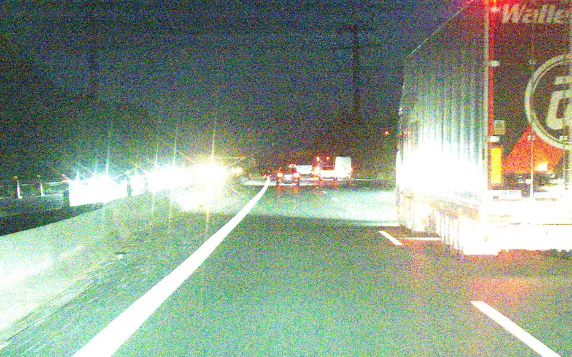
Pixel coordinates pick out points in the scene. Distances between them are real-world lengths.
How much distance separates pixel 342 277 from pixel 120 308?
5.51 meters

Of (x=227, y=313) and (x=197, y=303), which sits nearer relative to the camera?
(x=227, y=313)

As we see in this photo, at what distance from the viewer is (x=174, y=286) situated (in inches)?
736

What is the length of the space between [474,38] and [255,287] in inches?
255

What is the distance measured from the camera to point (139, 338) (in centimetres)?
1306

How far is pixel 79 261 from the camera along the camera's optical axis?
19594 millimetres

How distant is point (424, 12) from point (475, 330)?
21.8 feet

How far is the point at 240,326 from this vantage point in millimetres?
14004

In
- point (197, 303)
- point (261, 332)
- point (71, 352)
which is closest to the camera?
point (71, 352)

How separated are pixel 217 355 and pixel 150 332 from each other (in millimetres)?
1857

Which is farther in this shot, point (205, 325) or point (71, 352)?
point (205, 325)

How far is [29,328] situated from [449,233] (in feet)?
52.7

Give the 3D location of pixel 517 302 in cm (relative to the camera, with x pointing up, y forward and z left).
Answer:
(-143, 1674, -269)

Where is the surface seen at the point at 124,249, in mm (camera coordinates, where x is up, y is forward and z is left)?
(-1239, 25285, 2828)

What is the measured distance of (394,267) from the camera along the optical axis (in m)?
22.4

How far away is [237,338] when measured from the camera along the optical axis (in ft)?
42.4

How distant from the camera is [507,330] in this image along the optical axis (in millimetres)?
13742

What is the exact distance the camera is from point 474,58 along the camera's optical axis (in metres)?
22.8

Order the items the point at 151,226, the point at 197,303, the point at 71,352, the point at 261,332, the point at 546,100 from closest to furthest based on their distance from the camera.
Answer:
the point at 71,352 < the point at 261,332 < the point at 197,303 < the point at 546,100 < the point at 151,226

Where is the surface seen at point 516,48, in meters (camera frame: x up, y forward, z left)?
(1.71, 19.02, -3.04)

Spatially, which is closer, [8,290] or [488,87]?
[8,290]

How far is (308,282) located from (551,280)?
11.0 feet

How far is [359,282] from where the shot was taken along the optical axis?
19454mm
